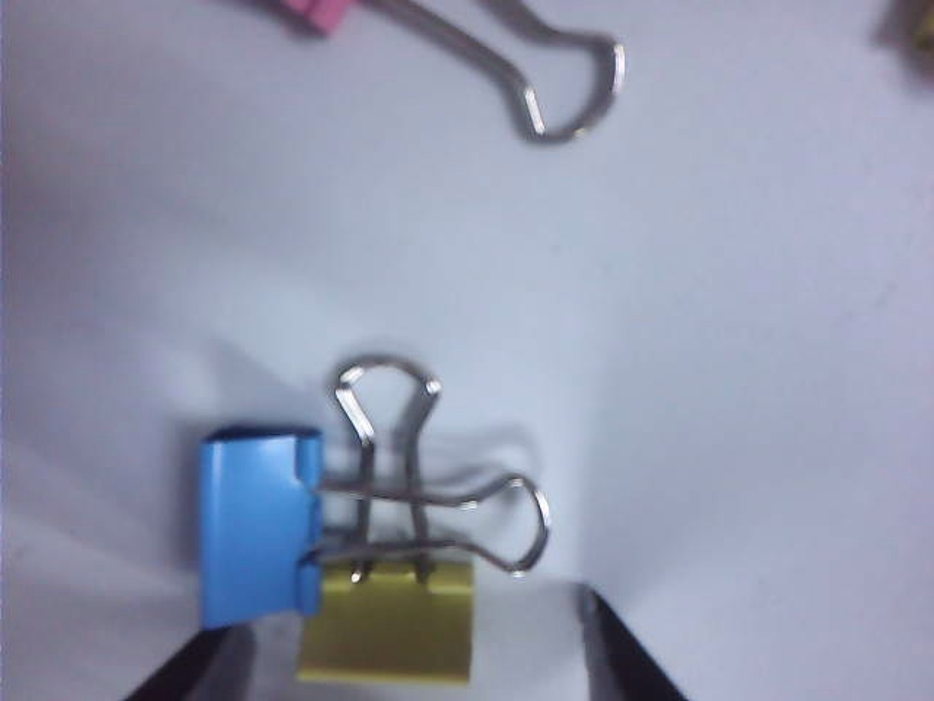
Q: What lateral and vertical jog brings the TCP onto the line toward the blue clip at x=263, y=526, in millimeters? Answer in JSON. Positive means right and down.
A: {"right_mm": -21, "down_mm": -14}
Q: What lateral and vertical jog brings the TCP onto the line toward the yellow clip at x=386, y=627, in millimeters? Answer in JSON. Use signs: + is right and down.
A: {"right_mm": -4, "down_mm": 3}
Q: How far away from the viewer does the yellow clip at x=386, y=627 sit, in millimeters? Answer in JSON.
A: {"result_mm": 97}
